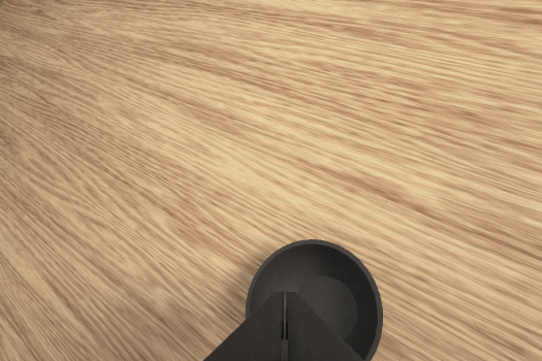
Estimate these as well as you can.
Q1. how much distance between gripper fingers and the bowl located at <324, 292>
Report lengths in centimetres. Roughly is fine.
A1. 9 centimetres

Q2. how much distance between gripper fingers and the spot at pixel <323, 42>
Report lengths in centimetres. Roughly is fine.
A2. 24 centimetres

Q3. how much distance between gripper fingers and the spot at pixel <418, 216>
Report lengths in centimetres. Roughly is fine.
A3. 12 centimetres

